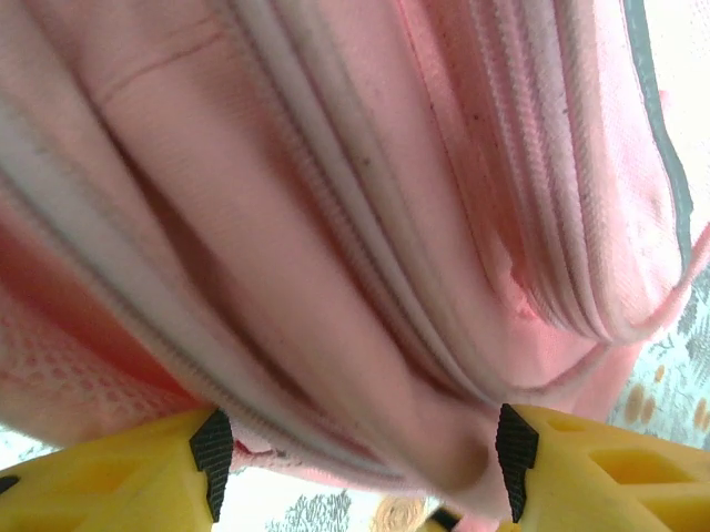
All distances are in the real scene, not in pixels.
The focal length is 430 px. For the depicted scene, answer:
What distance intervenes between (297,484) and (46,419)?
0.443 ft

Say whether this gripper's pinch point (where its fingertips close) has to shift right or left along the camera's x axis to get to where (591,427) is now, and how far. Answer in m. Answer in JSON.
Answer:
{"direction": "right", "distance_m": 0.040}

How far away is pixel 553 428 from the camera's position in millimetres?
77

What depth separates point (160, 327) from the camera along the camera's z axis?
2.65 inches

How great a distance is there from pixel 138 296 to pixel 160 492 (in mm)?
29

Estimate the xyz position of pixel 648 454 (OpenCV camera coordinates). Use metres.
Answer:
(0.046, 0.030, 0.068)

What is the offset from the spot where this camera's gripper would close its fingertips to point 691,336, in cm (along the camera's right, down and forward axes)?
(36.4, 4.2, 37.5)

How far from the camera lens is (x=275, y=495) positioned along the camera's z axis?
0.180m

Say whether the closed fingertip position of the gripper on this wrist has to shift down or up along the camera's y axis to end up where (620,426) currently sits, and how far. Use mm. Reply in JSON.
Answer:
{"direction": "down", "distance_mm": 111}

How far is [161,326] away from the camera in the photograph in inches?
2.65

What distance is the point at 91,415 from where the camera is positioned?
7.5 centimetres

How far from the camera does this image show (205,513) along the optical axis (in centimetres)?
7.9

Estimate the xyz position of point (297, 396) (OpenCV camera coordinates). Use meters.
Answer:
(-0.012, 0.025, 0.083)

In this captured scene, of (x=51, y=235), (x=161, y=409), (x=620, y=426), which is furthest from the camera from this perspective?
(x=620, y=426)

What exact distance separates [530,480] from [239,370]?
0.184 ft

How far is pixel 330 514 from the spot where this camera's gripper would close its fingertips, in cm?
13.4

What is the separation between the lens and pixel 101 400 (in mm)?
76

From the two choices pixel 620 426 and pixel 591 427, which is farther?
pixel 620 426

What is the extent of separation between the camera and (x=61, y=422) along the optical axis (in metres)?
0.074

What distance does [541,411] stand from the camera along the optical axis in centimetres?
8.4

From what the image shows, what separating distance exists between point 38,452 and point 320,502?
0.378 ft

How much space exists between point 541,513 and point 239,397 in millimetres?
56

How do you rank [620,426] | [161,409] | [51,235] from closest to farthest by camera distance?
[51,235] < [161,409] < [620,426]

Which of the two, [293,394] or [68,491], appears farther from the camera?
[293,394]

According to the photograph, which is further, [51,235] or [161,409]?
[161,409]

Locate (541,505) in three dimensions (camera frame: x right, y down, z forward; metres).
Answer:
(0.032, 0.041, 0.074)

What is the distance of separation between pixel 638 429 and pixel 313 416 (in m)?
0.454
